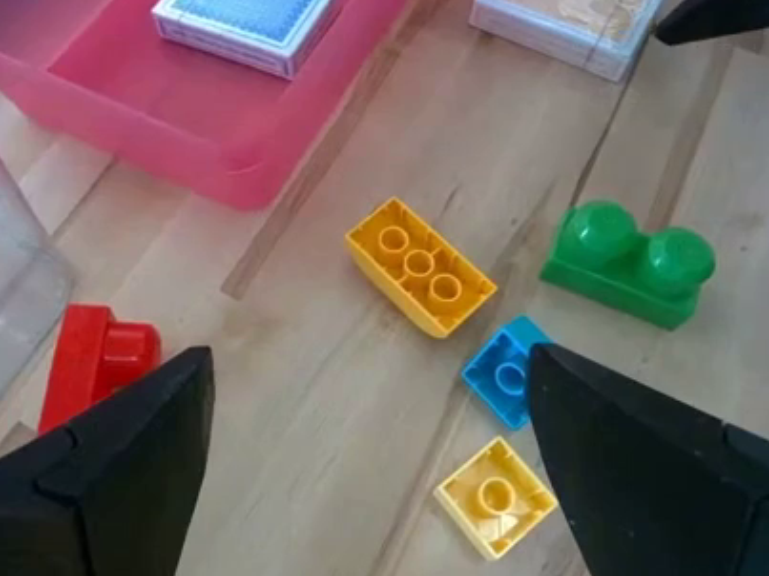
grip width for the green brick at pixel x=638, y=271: 3.4 cm
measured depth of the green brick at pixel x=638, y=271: 26.1 cm
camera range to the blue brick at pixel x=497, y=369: 25.3 cm
